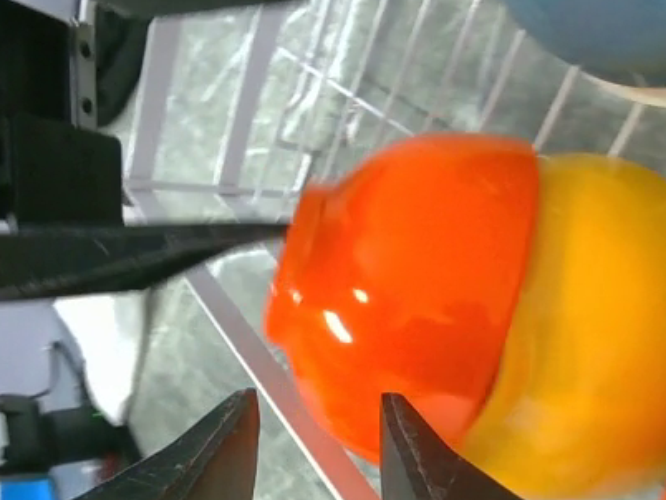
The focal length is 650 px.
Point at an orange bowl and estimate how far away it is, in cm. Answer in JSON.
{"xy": [401, 264], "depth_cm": 16.2}
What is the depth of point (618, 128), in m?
0.240
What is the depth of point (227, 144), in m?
0.366
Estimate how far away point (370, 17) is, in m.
0.349
